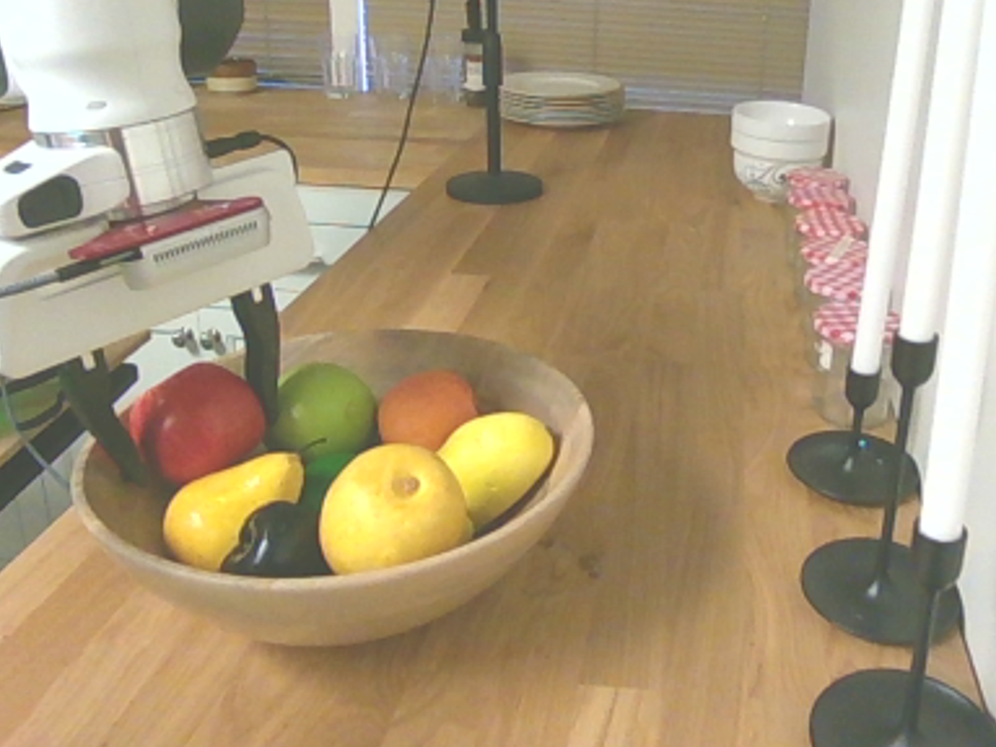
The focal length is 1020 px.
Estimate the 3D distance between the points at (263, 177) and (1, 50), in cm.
15.4
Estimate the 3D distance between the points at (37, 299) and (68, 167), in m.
0.07
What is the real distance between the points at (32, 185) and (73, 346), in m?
0.10
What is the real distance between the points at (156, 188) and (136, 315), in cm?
8.2
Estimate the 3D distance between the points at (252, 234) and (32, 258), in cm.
12.8
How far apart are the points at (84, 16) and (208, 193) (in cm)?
12.8
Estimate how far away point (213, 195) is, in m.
0.62
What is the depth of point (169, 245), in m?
0.60
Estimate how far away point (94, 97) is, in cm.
54.0
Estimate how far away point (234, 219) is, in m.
0.63
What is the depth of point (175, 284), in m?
0.61
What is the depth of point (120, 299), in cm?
58.2
